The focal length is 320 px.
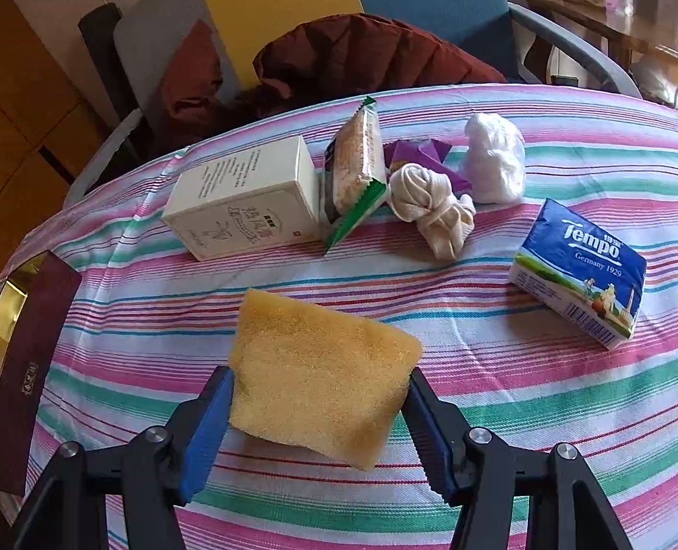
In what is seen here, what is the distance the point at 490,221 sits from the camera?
0.582 ft

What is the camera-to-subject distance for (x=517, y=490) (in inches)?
2.39

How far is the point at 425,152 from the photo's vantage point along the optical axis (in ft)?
0.594

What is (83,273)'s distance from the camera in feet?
0.904

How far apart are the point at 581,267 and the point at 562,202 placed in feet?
0.248

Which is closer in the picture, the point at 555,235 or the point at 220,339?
the point at 555,235

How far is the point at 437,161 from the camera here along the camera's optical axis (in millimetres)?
189

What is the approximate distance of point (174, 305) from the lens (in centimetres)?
20.5

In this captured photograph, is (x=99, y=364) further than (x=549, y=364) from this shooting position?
Yes

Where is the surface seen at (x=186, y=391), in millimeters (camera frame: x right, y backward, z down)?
(-90, -163, 69)

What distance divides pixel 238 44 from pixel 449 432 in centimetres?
92.1

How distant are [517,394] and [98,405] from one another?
0.270 meters

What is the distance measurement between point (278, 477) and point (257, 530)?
31mm

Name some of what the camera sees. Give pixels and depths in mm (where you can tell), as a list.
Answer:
- striped tablecloth (526, 418): 115 mm
- white carton (242, 201): 174 mm
- yellow sponge (319, 387): 109 mm
- purple scrap (415, 152): 178 mm
- box (30, 361)
- snack packet (360, 165): 173 mm

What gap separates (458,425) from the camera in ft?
0.263

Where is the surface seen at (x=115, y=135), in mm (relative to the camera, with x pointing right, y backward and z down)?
(-662, -712, -432)

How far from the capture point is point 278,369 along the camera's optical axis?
0.113 meters

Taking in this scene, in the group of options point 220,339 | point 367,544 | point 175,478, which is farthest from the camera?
point 220,339
